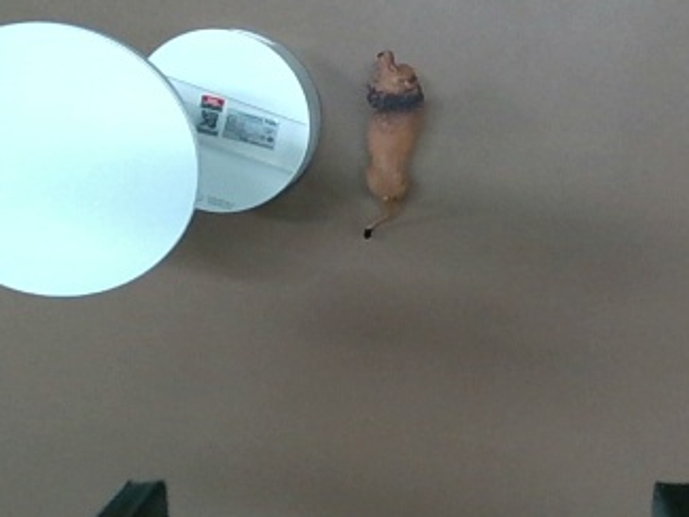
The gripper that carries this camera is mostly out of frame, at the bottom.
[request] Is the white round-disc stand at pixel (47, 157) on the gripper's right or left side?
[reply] left
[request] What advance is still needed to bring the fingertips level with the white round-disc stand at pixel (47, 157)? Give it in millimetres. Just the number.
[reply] 177
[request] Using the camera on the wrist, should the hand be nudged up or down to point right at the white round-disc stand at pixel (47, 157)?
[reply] up
